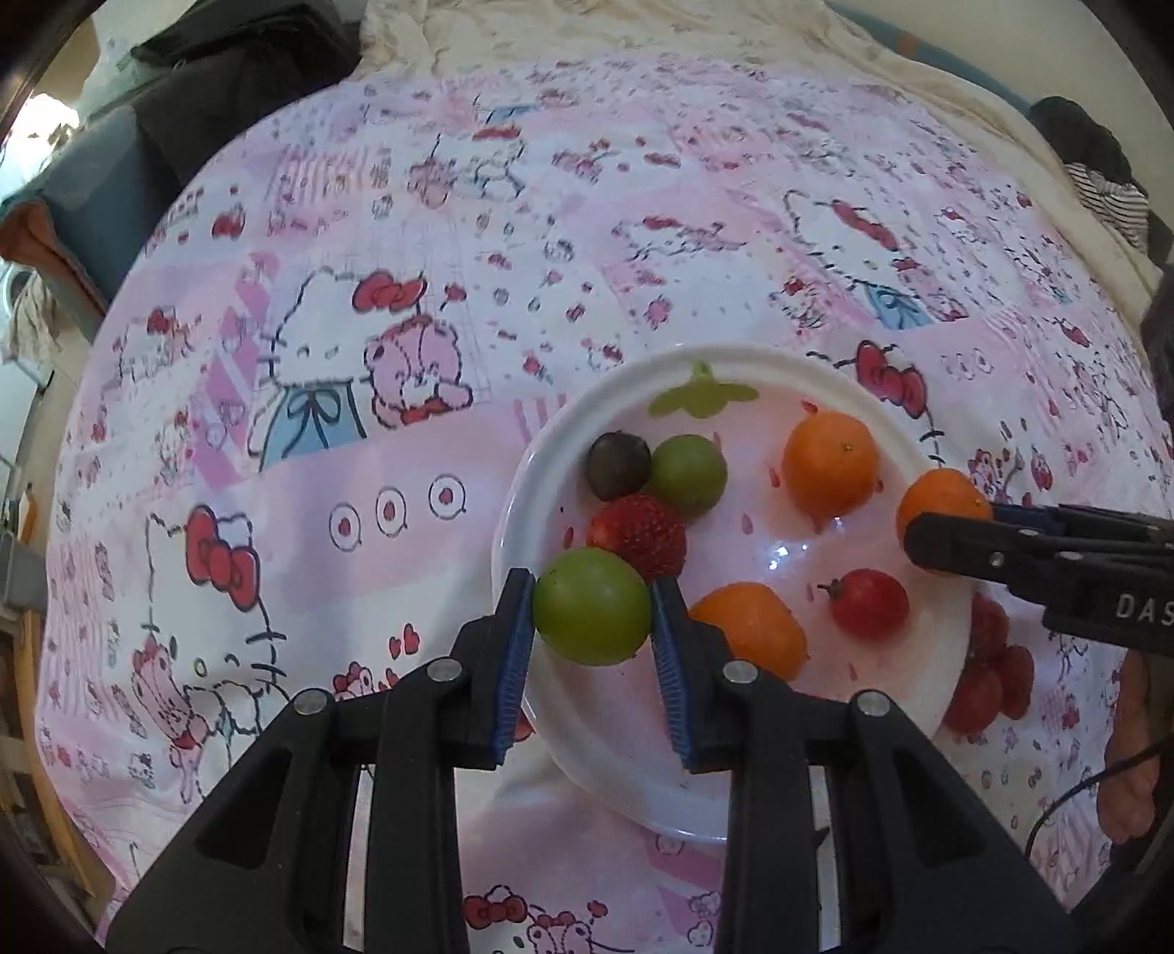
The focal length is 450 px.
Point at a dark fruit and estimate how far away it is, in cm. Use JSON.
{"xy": [618, 463], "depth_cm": 16.4}
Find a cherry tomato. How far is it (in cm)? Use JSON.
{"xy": [869, 600], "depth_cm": 14.5}
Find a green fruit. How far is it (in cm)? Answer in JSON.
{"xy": [590, 614], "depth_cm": 10.7}
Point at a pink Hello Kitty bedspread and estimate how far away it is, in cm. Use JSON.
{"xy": [366, 294], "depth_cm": 20.8}
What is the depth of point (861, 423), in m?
0.17
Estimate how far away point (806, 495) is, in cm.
16.7
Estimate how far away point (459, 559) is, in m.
0.16
